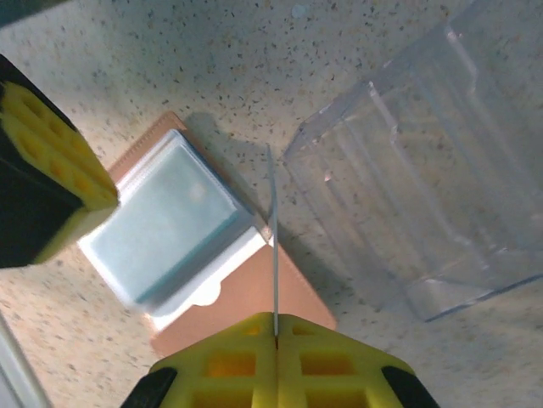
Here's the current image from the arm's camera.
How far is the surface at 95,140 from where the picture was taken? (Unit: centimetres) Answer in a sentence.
The z-distance from the camera to the surface at 95,140 is 21.5 centimetres.

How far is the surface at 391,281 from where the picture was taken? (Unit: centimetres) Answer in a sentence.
The z-distance from the camera to the surface at 391,281 is 18.8 centimetres.

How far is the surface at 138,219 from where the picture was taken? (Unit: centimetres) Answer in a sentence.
The z-distance from the camera to the surface at 138,219 is 19.8 centimetres.

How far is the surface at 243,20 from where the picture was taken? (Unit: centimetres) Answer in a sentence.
The z-distance from the camera to the surface at 243,20 is 19.3 centimetres.

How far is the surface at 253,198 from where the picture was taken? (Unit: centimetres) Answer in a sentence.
The z-distance from the camera to the surface at 253,198 is 19.9 centimetres.

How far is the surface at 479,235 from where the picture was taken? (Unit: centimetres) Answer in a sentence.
The z-distance from the camera to the surface at 479,235 is 17.8 centimetres.

